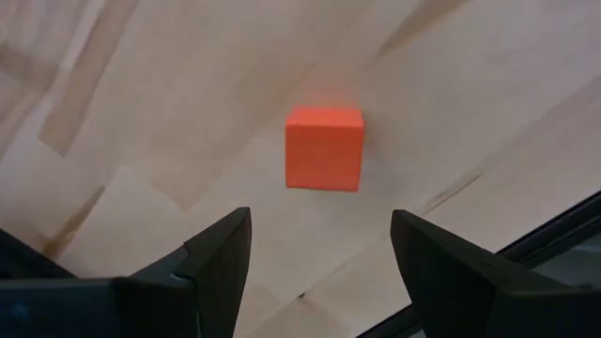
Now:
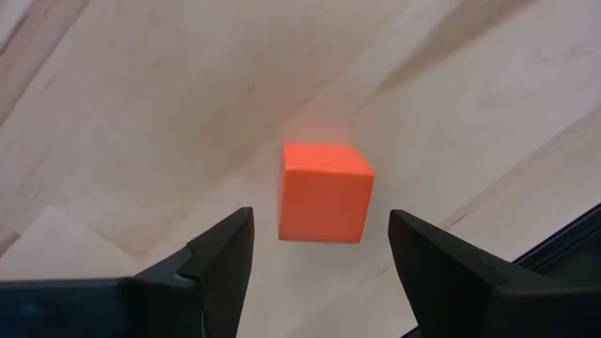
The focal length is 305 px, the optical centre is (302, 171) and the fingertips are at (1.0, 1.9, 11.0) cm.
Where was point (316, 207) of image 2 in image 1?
[314, 158]
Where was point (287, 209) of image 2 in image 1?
[290, 158]
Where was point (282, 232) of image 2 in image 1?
[288, 181]
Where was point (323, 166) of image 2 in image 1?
[318, 122]
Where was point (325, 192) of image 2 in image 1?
[320, 144]
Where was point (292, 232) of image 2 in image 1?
[297, 181]
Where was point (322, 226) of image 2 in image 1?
[321, 175]
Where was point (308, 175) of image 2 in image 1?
[304, 128]
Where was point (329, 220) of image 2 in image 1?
[326, 169]
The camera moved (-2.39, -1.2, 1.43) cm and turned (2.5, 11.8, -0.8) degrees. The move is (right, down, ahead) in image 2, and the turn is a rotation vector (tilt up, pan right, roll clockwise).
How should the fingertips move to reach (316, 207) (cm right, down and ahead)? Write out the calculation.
Match in image 1: (314, 158)
Lens distortion: small
Corrected for the turn = (314, 158) rotated by (-2.5, -11.8, 0.8) degrees = (251, 171)
Disparity in x = 251 - 316 = -65 px
Pixels from centre = 251 - 302 = -51 px
Depth = (focal length × move right - pixels from centre × move ahead) / disparity = (305 × (-2.39) - (-51) × 1.43) / (-65) = (-728.95 - (-72.93)) / (-65) = -656.02 / (-65) = 10.1 cm
Right of the camera = (x - centre x) × depth / focal length = (316 - 302) × 10.1 / 305 = 0.5 cm
Down from the camera = (y - centre y) × depth / focal length = (207 - 171) × 10.1 / 305 = 1.2 cm
Offset = (right, down, depth) - fingertips = (0.5, 1.2, 10.1) - (1.0, 1.9, 11.0) = (-0.5, -0.7, -0.9) cm
Is that point where the fingertips would close? yes
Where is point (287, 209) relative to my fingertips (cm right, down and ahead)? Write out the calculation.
Match in image 1: (290, 158)
Lens distortion: small
Corrected for the turn = (290, 158) rotated by (-2.5, -11.8, 0.8) degrees = (226, 171)
Disparity in x = 226 - 287 = -61 px
Pixels from centre = 226 - 302 = -76 px
Depth = (focal length × move right - pixels from centre × move ahead) / disparity = (305 × (-2.39) - (-76) × 1.43) / (-61) = (-728.95 - (-108.68)) / (-61) = -620.27 / (-61) = 10.2 cm
Right of the camera = (x - centre x) × depth / focal length = (287 - 302) × 10.2 / 305 = -0.5 cm
Down from the camera = (y - centre y) × depth / focal length = (209 - 171) × 10.2 / 305 = 1.3 cm
Offset = (right, down, depth) - fingertips = (-0.5, 1.3, 10.2) - (1.0, 1.9, 11.0) = (-1.5, -0.6, -0.8) cm
Is that point where the fingertips would close? yes
